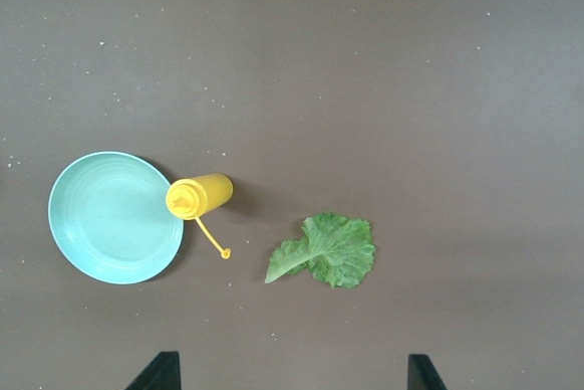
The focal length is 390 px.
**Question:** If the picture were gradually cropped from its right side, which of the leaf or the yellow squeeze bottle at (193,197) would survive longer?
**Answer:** The yellow squeeze bottle.

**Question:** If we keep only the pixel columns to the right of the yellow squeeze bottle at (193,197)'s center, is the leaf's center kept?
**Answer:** Yes.

